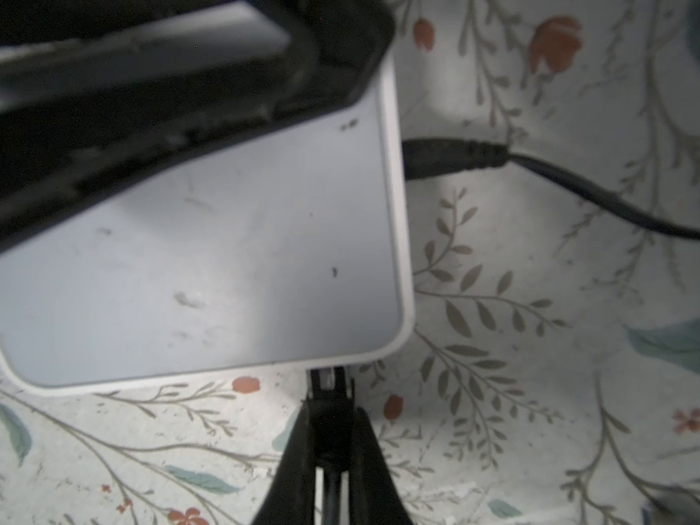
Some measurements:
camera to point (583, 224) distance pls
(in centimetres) 8.3 cm.
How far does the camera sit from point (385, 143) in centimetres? 6.0 cm.
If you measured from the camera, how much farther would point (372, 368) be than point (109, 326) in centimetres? 2.2 cm.
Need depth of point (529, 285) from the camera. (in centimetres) 8.8 cm.
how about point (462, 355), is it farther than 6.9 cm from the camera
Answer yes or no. Yes.
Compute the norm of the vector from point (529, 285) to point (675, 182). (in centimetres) 4.1 cm.
